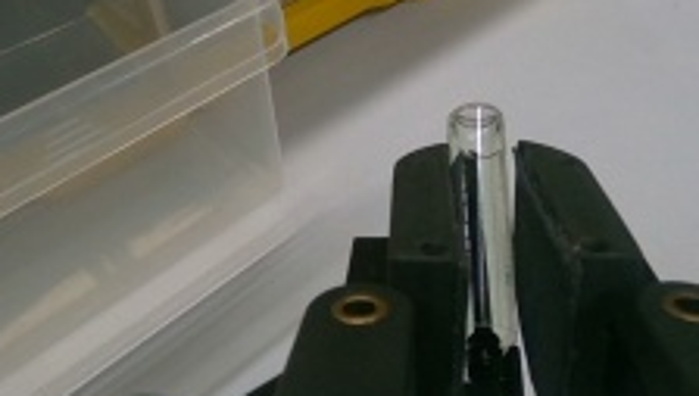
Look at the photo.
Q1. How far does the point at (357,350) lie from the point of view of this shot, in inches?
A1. 2.6 inches.

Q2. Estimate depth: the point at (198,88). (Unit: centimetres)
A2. 16.2 centimetres.

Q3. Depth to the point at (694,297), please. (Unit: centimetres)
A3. 6.9 centimetres.

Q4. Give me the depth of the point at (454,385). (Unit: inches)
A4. 3.1 inches.

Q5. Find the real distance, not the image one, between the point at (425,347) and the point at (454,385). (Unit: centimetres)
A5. 0.6 centimetres.

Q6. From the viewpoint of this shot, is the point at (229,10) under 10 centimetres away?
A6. Nope.

